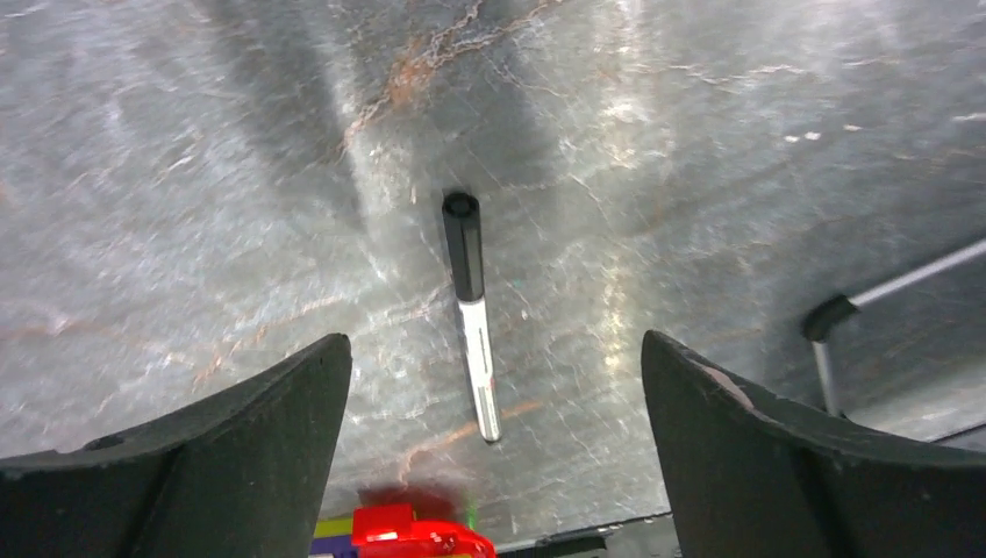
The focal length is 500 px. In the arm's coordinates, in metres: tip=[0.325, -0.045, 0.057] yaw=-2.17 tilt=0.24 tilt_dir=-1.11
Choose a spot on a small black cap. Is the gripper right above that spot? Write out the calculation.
Small black cap: pixel (461, 206)
Where the gripper would land: (481, 262)
Offset right in the image: about -0.005 m
Offset up in the image: about 0.022 m
Image right, in the arm's axes = (cos(yaw), sin(yaw)) = (cos(-2.17), sin(-2.17)) = (-0.564, -0.826)
Image up, in the arm's axes = (-sin(yaw), cos(yaw)) = (0.826, -0.564)
Move = offset right * image right + offset up * image up = -0.005 * (-0.564, -0.826) + 0.022 * (0.826, -0.564) = (0.021, -0.008) m
Target = tip + move = (0.325, -0.045) + (0.021, -0.008) = (0.346, -0.053) m
Length of the move = sqrt(0.021^2 + (-0.008)^2) = 0.022 m
Lined up (within 0.02 m)? 0.022 >= 0.02, so no
